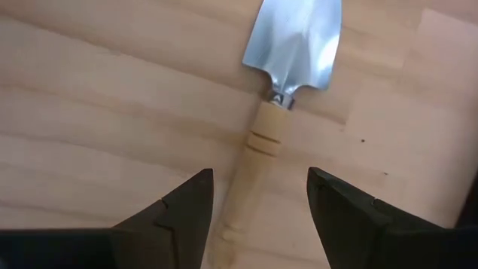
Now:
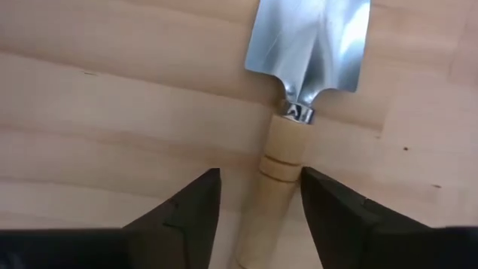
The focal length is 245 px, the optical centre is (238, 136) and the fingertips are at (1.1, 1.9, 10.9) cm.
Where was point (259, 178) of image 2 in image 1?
[246, 151]
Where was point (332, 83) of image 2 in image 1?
[309, 81]
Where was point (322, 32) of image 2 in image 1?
[304, 42]
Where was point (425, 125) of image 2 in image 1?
[378, 123]
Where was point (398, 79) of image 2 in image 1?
[359, 85]
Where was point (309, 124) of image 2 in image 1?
[289, 110]
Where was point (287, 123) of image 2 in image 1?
[272, 107]
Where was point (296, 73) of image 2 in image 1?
[282, 71]
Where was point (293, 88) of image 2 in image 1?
[279, 81]
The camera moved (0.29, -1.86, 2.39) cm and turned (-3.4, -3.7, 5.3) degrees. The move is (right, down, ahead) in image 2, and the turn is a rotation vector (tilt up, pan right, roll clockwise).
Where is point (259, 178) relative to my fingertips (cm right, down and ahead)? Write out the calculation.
Match in image 1: (246, 151)
Lens distortion: small
Without the rotation = (246, 151) rotated by (3.4, 3.7, -5.3) degrees = (263, 135)
Shift in y = 135 - 178 = -43 px
Pixels from centre = 135 - 136 = -1 px
Depth = (focal length × move down - pixels from centre × move ahead) / shift = (245 × (-1.86) - (-1) × 2.39) / (-43) = (-455.7 - (-2.39)) / (-43) = -453.31 / (-43) = 10.5 cm
Right of the camera = (x - centre x) × depth / focal length = (259 - 238) × 10.5 / 245 = 0.9 cm
Down from the camera = (y - centre y) × depth / focal length = (178 - 136) × 10.5 / 245 = 1.8 cm
From the fingertips = (right, down, depth) - fingertips = (0.9, 1.8, 10.5) - (1.1, 1.9, 10.9) = (-0.2, -0.1, -0.4) cm
If I closed now, would that point be between the fingertips? yes
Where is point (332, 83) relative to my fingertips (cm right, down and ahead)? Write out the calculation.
Match in image 1: (309, 81)
Lens distortion: small
Without the rotation = (309, 81) rotated by (3.4, 3.7, -5.3) degrees = (321, 57)
Shift in y = 57 - 83 = -26 px
Pixels from centre = 57 - 136 = -79 px
Depth = (focal length × move down - pixels from centre × move ahead) / shift = (245 × (-1.86) - (-79) × 2.39) / (-26) = (-455.7 - (-188.81)) / (-26) = -266.89 / (-26) = 10.3 cm
Right of the camera = (x - centre x) × depth / focal length = (332 - 238) × 10.3 / 245 = 4.0 cm
Down from the camera = (y - centre y) × depth / focal length = (83 - 136) × 10.3 / 245 = -2.2 cm
From the fingertips = (right, down, depth) - fingertips = (4.0, -2.2, 10.3) - (1.1, 1.9, 10.9) = (2.9, -4.1, -0.6) cm
If I closed now, would that point be between the fingertips? no
